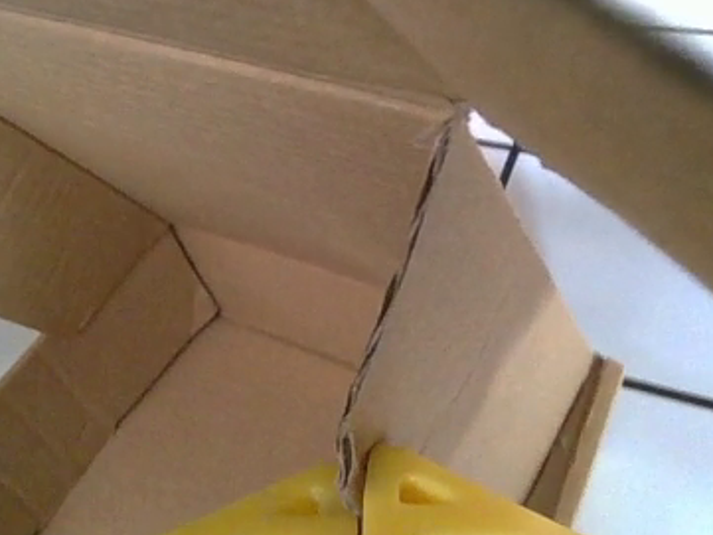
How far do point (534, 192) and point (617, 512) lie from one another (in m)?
0.132

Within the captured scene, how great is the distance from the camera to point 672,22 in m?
0.371

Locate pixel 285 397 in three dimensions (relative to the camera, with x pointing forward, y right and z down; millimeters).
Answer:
(269, -24, 44)

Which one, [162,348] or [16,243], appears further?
[162,348]

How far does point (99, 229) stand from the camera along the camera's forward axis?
23.5 cm

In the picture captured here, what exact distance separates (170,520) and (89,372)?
0.177 ft

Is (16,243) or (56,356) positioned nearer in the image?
(16,243)

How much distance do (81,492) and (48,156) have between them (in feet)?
0.382

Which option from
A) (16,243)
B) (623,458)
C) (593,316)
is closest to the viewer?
(16,243)

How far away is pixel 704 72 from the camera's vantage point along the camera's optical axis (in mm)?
345

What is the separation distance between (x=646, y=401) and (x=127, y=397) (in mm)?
172

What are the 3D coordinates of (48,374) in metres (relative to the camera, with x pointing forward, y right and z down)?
(0.242, -0.096, 0.033)

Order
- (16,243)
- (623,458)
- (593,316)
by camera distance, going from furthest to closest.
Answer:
(593,316), (623,458), (16,243)

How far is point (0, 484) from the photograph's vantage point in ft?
0.782

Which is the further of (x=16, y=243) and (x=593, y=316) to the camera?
(x=593, y=316)

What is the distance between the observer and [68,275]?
23.2cm

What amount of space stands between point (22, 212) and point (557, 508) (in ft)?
0.557

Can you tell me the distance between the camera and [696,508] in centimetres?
22.5

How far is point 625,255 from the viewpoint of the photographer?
0.939ft

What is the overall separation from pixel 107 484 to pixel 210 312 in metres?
0.068

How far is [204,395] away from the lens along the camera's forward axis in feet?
0.902

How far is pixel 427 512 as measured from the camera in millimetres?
78

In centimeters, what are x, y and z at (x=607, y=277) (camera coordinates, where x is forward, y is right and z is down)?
(28.1, 8.9, 0.3)
